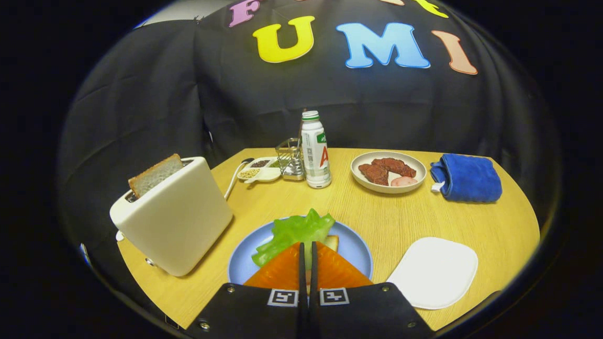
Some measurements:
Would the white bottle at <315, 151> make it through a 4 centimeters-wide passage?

Nope

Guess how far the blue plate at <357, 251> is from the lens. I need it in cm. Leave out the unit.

22.4

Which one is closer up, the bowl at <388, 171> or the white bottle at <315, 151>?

white bottle

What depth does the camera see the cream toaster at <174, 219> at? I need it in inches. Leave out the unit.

7.7

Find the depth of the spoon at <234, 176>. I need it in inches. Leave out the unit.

20.0

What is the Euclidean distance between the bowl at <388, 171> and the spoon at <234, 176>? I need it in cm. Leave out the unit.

46.2

